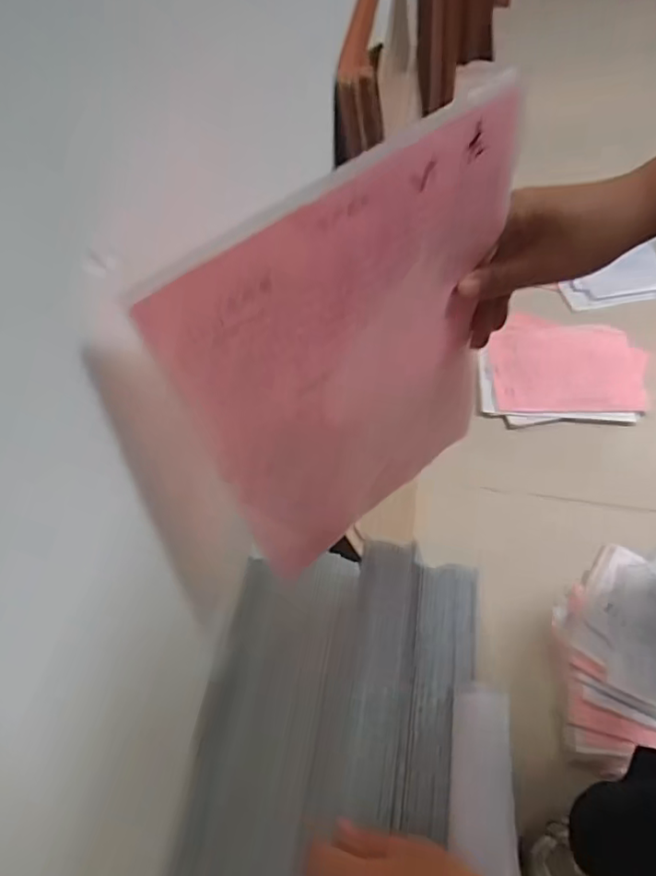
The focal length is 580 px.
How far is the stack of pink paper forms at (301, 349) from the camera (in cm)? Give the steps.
Endpoints: (131, 321), (519, 87)
Actual size ≈ 26.4 cm
Size in the image = √((519 − 131)² + (321 − 87)²) = 453 px
Depth = focal length × actual size / size in the image = 580 × 26.4 / 453 = 33.8 cm
